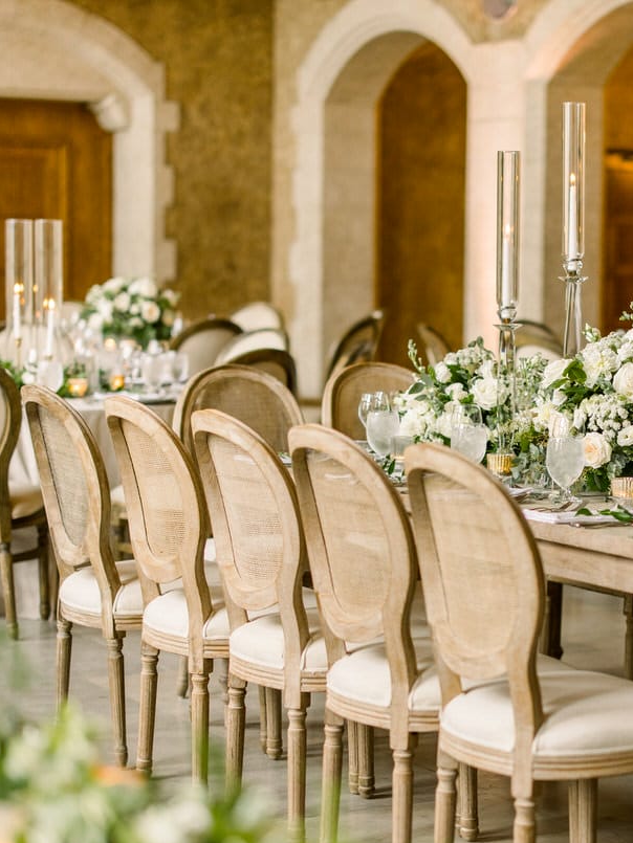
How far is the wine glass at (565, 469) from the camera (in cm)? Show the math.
Endpoints: (564, 435), (564, 504)
Actual span ≈ 15.5 cm
Span in pixels = 504 - 435 = 69 px
Focal length ≈ 1860 px
Depth = focal length × actual span / span in pixels = 1860 × 15.5 / 69 = 417.8 cm
